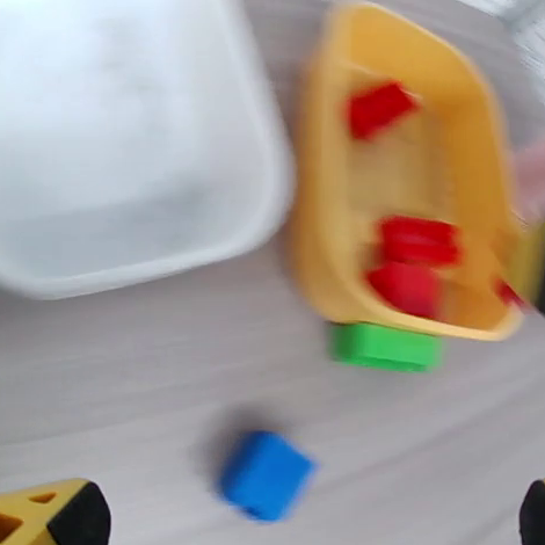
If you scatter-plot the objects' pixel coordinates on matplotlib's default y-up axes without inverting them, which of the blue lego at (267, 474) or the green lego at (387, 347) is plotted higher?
the blue lego
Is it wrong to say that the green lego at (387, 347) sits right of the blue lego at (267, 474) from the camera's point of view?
no
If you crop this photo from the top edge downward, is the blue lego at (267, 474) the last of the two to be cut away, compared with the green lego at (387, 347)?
yes
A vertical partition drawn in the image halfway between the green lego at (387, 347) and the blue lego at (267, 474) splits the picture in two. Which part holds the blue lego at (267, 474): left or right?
left
